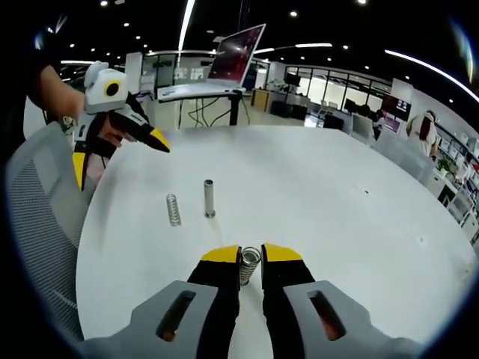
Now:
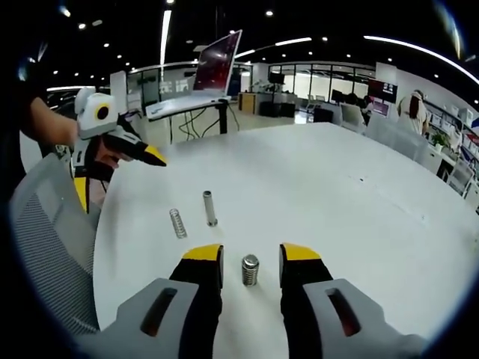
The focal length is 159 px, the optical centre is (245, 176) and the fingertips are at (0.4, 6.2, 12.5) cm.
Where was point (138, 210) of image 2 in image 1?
[134, 191]
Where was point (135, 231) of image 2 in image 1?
[128, 212]
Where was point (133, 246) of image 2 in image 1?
[124, 227]
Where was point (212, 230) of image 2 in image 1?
[209, 222]
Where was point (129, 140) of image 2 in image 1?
[135, 120]
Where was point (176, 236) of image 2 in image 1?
[170, 223]
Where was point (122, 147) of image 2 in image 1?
[127, 127]
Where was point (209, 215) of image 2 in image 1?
[207, 205]
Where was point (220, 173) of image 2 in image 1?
[224, 163]
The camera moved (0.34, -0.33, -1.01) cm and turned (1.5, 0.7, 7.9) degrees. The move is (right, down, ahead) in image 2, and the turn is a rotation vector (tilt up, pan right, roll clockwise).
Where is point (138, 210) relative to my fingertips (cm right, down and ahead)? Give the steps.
Match in image 1: (134, 191)
Lens distortion: too large to triangulate
Depth by eye: about 24.2 cm
Right of the camera: about -20.1 cm
Down from the camera: about 6.4 cm
From the fingertips = (right, down, depth) - fingertips = (-20.1, 6.4, 24.2) - (0.4, 6.2, 12.5) = (-20.5, 0.2, 11.7) cm
Is that point where the fingertips would close? no
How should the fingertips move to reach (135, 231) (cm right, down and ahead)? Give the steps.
Match in image 1: (128, 212)
Lens distortion: too large to triangulate
Depth by eye: about 20.1 cm
Right of the camera: about -17.8 cm
Down from the camera: about 8.9 cm
From the fingertips = (right, down, depth) - fingertips = (-17.8, 8.9, 20.1) - (0.4, 6.2, 12.5) = (-18.2, 2.7, 7.6) cm
Is that point where the fingertips would close? no
